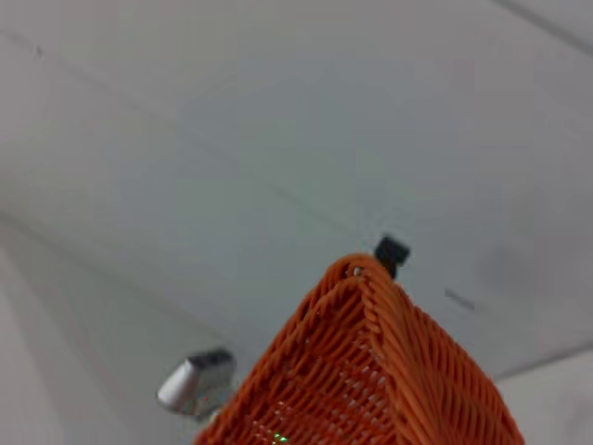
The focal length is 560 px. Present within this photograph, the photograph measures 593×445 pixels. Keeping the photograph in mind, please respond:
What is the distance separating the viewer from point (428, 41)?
16.64 inches

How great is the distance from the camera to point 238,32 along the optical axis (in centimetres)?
49.8

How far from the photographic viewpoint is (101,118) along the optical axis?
70.7 cm

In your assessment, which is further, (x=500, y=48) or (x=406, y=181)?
(x=406, y=181)

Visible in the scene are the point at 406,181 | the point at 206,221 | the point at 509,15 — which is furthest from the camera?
the point at 206,221

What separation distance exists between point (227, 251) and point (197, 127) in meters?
0.253

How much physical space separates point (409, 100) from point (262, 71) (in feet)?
0.463

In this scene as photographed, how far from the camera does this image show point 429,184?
53.8 cm

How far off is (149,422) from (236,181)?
0.506 m

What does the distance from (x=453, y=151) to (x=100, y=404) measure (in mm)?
747

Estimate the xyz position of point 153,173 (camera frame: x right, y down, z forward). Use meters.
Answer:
(-0.202, -0.067, 0.759)

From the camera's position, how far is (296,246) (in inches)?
29.02

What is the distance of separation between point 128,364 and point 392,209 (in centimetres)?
63.6

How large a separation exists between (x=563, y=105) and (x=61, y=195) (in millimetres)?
799

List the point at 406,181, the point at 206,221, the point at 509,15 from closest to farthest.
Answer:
the point at 509,15, the point at 406,181, the point at 206,221

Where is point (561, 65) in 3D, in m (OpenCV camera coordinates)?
(0.179, -0.109, 0.391)

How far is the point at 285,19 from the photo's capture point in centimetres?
46.4

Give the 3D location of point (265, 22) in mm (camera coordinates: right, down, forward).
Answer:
(-31, -169, 475)

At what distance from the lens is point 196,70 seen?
1.841 feet

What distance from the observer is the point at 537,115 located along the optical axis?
0.429 meters

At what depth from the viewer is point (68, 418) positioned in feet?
2.988

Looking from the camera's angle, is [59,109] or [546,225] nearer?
[546,225]
